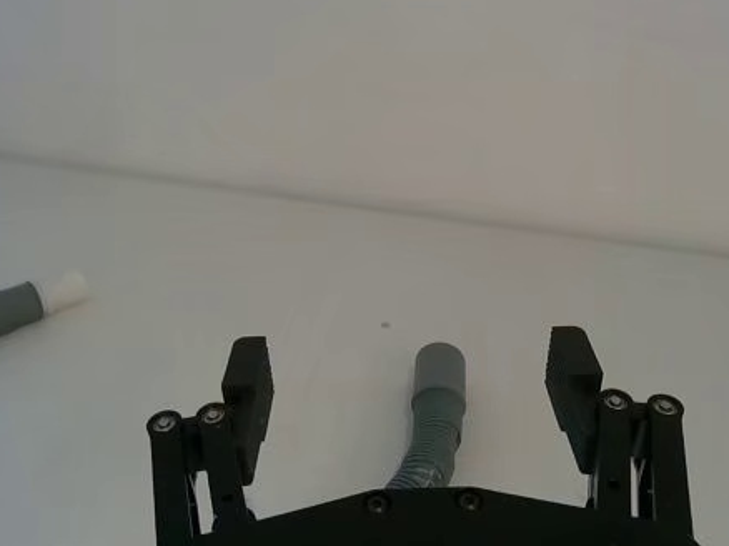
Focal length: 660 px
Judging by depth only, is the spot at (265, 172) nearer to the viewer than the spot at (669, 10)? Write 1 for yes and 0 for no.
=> 0
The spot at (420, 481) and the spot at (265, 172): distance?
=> 13.2 inches
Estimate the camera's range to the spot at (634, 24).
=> 14.9 inches
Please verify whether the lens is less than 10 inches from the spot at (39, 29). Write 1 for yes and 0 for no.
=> 0
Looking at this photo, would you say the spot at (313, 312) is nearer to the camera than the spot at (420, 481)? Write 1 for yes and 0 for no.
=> 0
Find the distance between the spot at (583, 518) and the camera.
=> 4.4 inches
